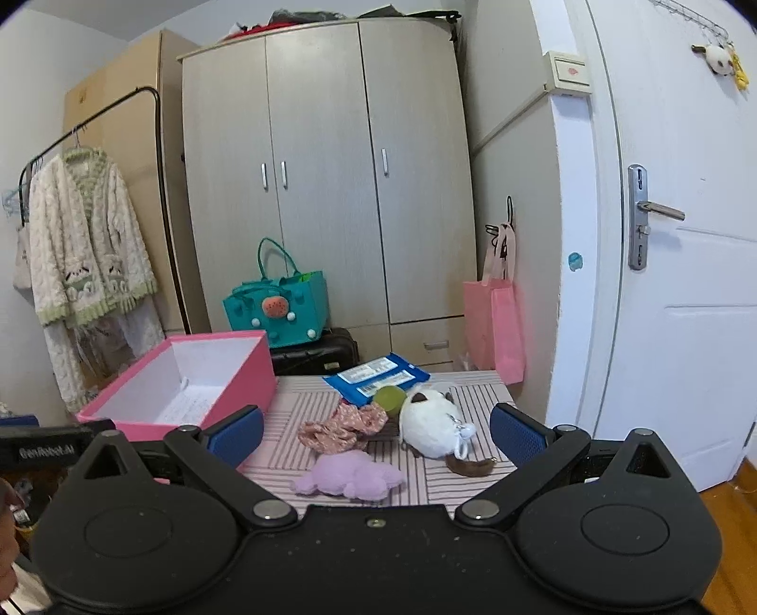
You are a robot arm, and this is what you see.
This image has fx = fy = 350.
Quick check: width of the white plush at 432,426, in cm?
9.0
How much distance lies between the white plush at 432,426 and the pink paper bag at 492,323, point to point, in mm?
548
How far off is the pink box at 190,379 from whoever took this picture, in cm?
61.2
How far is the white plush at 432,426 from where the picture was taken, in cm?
39.4
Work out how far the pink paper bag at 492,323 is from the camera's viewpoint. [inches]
34.3
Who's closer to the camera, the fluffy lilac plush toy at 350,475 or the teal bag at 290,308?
fluffy lilac plush toy
